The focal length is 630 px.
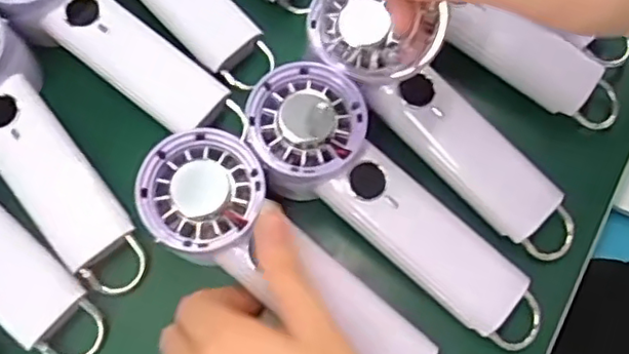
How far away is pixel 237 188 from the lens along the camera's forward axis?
12.85 inches

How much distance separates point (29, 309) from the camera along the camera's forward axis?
1.137 feet

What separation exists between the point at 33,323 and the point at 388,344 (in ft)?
0.61

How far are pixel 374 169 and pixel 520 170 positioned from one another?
83 mm

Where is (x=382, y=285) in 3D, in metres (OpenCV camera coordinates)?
(0.040, 0.063, 0.369)

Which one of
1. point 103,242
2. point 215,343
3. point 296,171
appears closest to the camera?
point 215,343

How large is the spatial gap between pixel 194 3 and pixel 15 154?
139mm

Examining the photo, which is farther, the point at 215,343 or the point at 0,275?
the point at 0,275

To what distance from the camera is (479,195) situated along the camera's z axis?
34.8 centimetres

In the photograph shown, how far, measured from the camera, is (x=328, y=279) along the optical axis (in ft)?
1.10

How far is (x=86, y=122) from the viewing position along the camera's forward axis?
41.5 centimetres

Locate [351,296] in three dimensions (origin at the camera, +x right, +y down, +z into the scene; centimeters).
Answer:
(2.0, 6.2, 33.5)

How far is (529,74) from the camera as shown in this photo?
373 millimetres

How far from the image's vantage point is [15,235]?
1.169ft

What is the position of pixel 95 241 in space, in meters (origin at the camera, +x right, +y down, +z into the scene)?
(-0.120, 0.035, 0.357)

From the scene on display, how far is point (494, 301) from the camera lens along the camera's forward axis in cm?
33.0

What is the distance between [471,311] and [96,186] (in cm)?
21.8

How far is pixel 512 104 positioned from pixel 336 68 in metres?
0.12

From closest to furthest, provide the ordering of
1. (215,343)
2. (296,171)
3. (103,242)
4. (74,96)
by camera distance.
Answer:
(215,343), (296,171), (103,242), (74,96)

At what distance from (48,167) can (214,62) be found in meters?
0.11

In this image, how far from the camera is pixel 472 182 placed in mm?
348

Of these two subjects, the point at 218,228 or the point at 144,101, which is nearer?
the point at 218,228
